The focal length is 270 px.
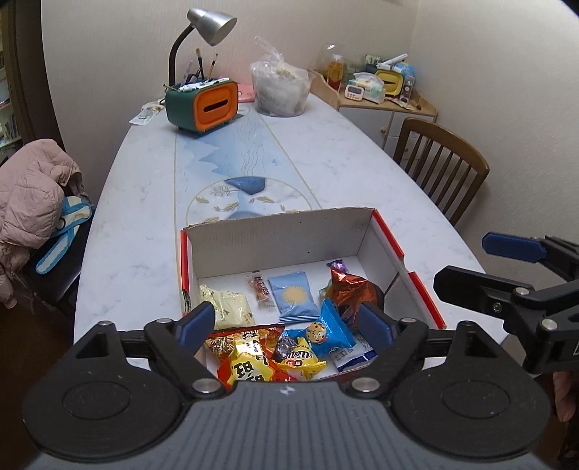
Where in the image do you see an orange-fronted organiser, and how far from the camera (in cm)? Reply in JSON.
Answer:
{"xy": [204, 105], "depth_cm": 67.7}

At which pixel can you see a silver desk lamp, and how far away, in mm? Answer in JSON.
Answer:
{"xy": [208, 26], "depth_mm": 674}

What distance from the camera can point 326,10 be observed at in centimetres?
91.8

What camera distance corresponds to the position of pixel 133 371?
6.0 centimetres

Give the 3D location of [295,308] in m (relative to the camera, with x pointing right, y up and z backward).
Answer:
(0.012, -0.093, -0.368)

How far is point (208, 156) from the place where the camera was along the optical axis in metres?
0.66

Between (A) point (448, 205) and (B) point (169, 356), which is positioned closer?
(B) point (169, 356)

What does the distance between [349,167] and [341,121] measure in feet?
1.08

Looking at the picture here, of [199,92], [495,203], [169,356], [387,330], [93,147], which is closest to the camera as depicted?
[169,356]

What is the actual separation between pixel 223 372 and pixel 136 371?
9.92 inches

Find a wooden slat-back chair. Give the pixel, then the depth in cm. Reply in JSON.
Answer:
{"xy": [443, 170], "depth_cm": 107.0}

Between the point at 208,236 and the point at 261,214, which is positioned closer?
the point at 208,236

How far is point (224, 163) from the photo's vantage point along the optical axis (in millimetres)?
644

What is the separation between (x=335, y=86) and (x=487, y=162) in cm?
76.6

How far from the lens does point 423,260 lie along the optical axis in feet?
1.57

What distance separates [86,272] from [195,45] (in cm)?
104.5

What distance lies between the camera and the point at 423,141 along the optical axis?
1086mm

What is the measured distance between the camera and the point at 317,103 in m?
1.02

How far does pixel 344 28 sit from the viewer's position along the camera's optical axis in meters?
1.00

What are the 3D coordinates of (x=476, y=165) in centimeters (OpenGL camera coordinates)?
(78.6, 31.3, -88.9)
